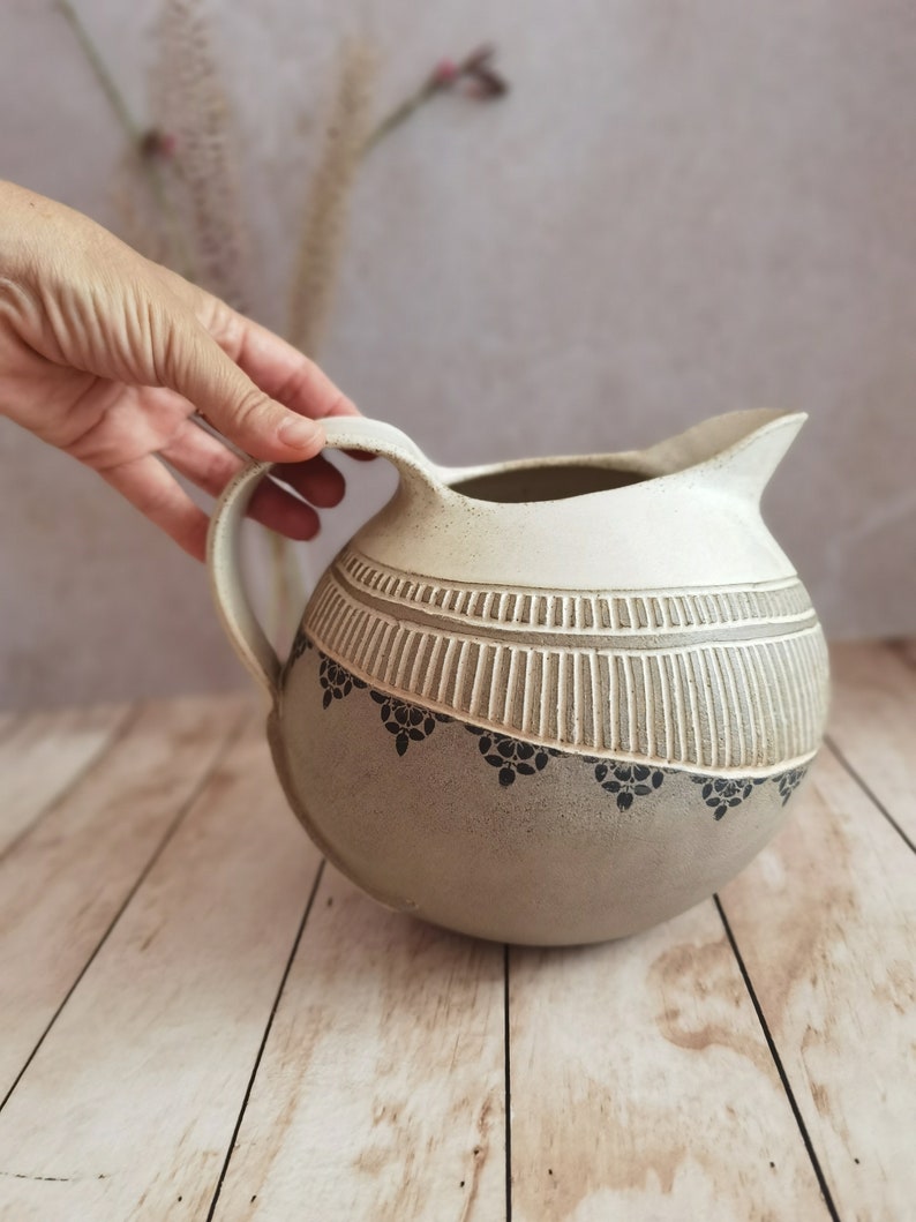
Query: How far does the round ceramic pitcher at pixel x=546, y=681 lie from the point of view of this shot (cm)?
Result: about 42.1 cm
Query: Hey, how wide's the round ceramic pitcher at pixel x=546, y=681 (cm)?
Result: about 15.1 cm
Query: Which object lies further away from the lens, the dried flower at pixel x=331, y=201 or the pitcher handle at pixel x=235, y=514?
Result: the dried flower
